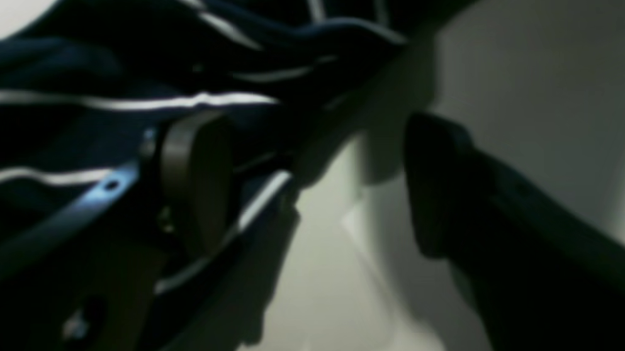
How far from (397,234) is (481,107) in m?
0.061

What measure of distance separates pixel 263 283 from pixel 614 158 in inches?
5.57

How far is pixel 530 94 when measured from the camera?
0.424 ft

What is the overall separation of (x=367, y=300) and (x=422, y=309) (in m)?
0.021

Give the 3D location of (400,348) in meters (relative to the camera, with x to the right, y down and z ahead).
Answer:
(0.032, 0.063, 0.130)

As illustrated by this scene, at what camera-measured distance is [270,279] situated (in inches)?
6.11

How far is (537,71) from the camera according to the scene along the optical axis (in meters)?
0.130

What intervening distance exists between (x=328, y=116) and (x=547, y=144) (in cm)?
8.4

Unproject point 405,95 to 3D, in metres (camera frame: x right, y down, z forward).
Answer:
(0.040, -0.035, 0.148)

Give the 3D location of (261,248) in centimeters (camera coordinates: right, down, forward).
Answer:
(-2.3, 3.3, 15.9)

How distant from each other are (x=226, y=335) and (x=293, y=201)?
6.7 cm

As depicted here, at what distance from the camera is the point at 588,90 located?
12.2 centimetres

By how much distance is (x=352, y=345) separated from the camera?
0.136 metres

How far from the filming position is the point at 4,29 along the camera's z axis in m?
0.305

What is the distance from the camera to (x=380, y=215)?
14.2cm

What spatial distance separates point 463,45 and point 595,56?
1.82 inches

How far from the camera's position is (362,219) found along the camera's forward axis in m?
0.145

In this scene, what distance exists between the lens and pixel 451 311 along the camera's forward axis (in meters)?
0.126
